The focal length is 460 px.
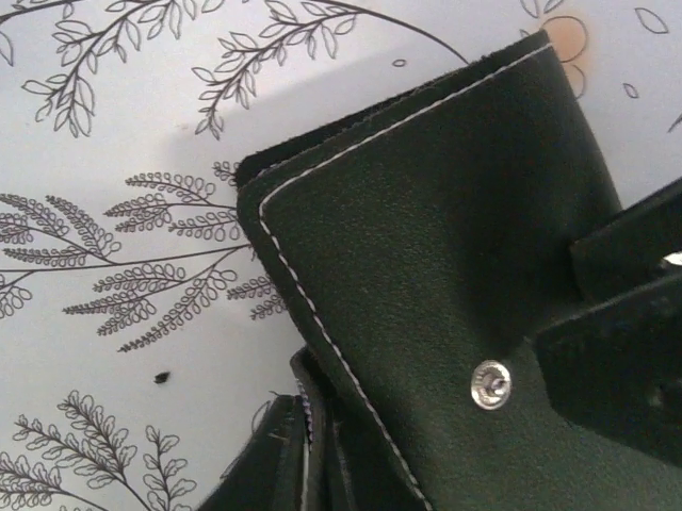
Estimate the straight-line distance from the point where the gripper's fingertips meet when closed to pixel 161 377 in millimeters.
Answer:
34

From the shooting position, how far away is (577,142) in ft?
0.320

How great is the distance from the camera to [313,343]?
0.256 ft

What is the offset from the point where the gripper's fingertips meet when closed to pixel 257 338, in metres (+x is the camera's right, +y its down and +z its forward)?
(-0.013, -0.016, 0.005)

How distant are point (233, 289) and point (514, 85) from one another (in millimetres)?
70

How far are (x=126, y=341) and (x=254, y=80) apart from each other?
0.203 feet

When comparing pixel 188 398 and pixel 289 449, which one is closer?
pixel 289 449

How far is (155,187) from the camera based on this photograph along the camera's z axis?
0.094m

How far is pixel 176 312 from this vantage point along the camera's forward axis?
0.096 metres

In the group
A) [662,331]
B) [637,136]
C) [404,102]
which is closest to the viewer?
[662,331]

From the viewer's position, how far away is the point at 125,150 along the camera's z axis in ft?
0.303

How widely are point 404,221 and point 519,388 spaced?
0.039 m

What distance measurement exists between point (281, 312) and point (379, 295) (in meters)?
0.029

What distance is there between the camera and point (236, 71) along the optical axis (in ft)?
0.317

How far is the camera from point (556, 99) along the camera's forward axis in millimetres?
95

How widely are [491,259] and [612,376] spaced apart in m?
0.029

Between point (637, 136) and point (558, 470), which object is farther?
point (637, 136)

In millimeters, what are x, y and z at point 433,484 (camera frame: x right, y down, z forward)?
(16, 41, 84)

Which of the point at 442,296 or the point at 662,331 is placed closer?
the point at 662,331

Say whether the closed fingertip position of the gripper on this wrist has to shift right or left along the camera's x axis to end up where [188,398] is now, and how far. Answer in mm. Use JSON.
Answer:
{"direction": "left", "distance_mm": 28}

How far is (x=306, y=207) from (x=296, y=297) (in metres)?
0.015

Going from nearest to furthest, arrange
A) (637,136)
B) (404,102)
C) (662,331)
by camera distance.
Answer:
(662,331) < (404,102) < (637,136)

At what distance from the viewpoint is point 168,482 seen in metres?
0.097

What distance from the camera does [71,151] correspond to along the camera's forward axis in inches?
3.55

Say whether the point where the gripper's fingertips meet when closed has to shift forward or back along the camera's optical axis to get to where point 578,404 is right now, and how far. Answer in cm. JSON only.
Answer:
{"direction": "back", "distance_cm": 2.2}

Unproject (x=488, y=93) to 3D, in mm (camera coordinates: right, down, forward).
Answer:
(28, -31, 89)

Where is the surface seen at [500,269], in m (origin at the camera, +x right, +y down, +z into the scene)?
(0.030, 0.003, 0.090)
